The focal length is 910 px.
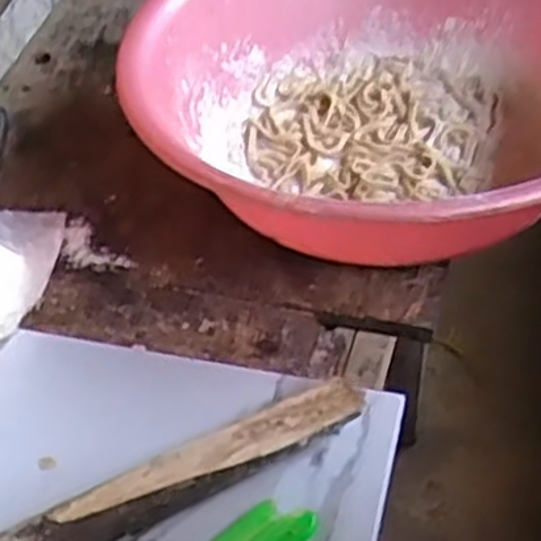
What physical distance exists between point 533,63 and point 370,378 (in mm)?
418

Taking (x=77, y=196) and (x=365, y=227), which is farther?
(x=77, y=196)

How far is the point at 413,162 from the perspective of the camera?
766 mm

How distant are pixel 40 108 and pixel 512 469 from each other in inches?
40.31

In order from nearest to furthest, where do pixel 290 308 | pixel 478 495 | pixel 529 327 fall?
1. pixel 290 308
2. pixel 478 495
3. pixel 529 327

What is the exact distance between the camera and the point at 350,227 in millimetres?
604

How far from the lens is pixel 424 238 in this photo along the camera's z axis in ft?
2.01

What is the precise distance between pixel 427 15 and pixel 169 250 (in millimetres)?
351

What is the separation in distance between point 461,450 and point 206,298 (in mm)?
973

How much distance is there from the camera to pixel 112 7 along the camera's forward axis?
3.288ft

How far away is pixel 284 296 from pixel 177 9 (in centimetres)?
26.8

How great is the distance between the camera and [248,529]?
21.01 inches

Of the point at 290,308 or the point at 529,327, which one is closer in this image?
the point at 290,308

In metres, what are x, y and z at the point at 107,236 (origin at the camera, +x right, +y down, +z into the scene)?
(-0.137, -0.029, 0.761)

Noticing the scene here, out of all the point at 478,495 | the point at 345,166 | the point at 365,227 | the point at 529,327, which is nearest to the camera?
the point at 365,227

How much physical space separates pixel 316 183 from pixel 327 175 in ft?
0.04

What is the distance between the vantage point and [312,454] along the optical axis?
579mm

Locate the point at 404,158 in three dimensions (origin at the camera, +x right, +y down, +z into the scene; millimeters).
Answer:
(111, -92, 769)

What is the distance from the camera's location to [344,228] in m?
0.61

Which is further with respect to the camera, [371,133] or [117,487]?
[371,133]

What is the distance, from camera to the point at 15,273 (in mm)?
659

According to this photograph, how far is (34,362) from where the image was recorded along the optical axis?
656 millimetres

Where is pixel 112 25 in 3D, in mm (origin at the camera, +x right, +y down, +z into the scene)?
(-166, -256, 971)
